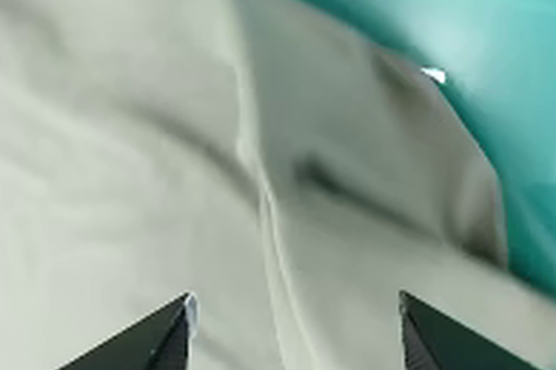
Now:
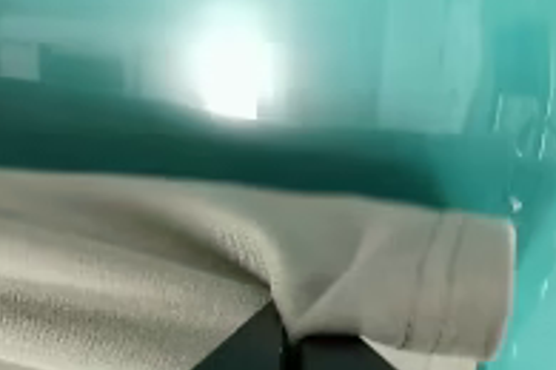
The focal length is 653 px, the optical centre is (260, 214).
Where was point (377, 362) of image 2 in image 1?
on the gripper
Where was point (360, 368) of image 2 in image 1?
on the gripper
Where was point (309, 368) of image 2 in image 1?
on the gripper
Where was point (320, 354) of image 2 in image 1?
on the gripper
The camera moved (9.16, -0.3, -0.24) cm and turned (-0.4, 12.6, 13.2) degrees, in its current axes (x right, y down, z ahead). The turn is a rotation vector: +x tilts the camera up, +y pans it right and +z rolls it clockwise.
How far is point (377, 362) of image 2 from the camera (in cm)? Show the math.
Same point in image 1: it moves with the camera, so can't triangulate
Depth ~ 12.3 cm
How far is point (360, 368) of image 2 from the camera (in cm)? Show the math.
Same point in image 1: it moves with the camera, so can't triangulate
Depth ~ 12.1 cm
